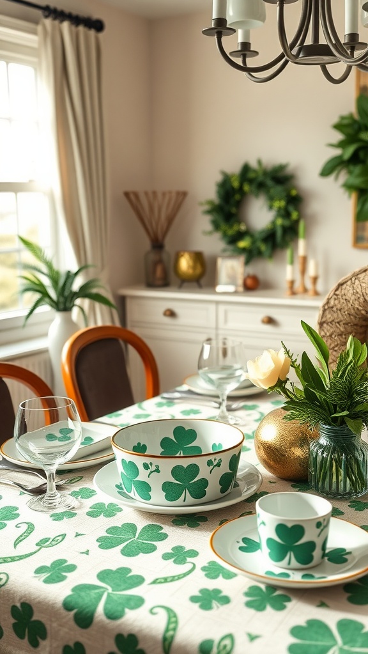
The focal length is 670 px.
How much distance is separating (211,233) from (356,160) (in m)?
0.91

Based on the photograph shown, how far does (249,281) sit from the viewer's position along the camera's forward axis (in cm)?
366

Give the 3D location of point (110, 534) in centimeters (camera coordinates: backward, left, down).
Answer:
(-109, 12, 34)

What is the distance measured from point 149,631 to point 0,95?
2.91 metres

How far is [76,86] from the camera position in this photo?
3.31 meters

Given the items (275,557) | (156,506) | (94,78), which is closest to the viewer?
(275,557)

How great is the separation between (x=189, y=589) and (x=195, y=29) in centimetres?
355

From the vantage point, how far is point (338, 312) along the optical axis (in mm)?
1740

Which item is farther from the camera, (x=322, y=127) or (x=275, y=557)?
(x=322, y=127)

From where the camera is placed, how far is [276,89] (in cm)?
361

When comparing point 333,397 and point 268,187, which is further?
point 268,187

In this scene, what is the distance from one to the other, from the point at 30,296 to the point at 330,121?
1796 mm

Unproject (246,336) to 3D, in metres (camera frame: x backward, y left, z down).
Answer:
(-3.44, -0.32, 0.05)

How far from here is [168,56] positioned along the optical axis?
3966 millimetres

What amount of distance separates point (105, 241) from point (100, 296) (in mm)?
454

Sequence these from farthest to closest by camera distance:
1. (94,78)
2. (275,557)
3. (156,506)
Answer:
(94,78) → (156,506) → (275,557)

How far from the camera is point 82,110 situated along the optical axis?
3.38 m

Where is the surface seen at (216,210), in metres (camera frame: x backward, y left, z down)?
(-3.81, -0.19, -0.66)

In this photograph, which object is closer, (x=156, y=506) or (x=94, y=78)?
(x=156, y=506)

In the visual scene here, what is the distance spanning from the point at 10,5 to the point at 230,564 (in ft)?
9.63

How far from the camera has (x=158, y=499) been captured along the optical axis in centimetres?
114

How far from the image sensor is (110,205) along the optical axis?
386 centimetres

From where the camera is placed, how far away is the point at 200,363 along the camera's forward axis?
67.3 inches
